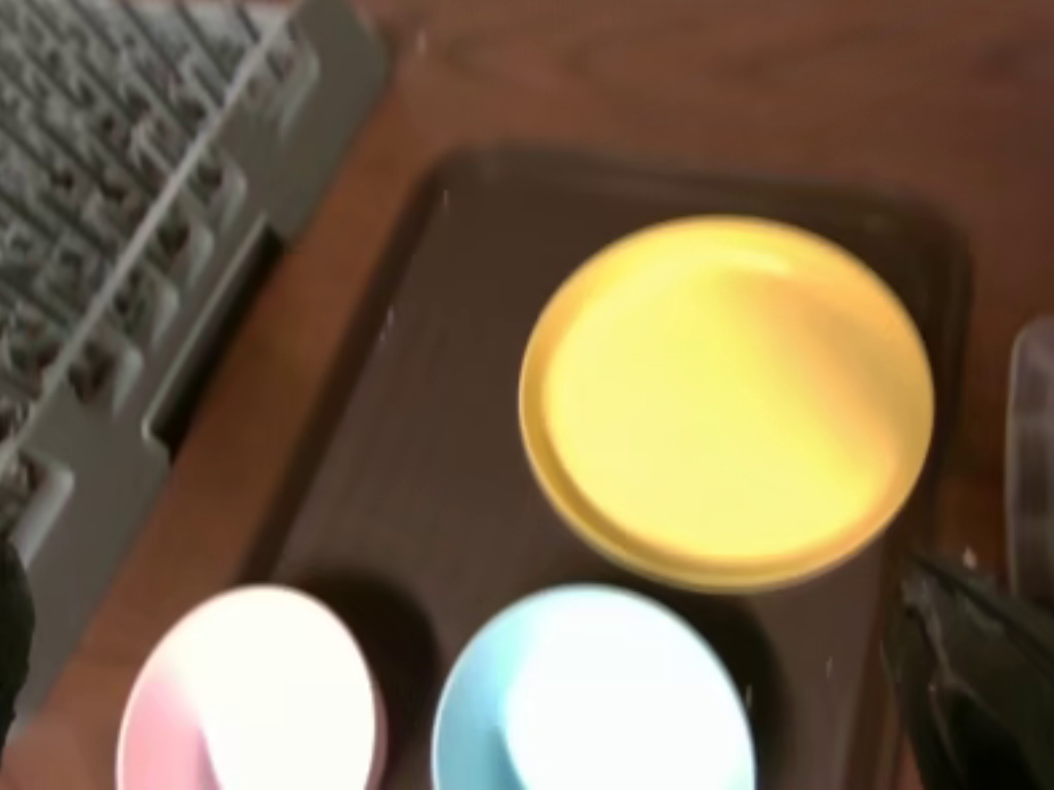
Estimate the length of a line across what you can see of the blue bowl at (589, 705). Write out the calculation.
True span ≈ 11.2 cm
Opposite edges: (445, 686), (734, 686)
Apparent span = 734 - 445 = 289 px
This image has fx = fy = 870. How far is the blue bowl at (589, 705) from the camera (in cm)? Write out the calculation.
Distance from the camera = focal length * true span / apparent span = 870 * 11.2 / 289 = 33.7 cm
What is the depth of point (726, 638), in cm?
36.8
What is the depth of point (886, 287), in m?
0.42
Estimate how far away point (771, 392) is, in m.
0.41
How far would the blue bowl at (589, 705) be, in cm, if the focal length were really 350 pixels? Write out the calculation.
Distance from the camera = focal length * true span / apparent span = 350 * 11.2 / 289 = 13.6 cm
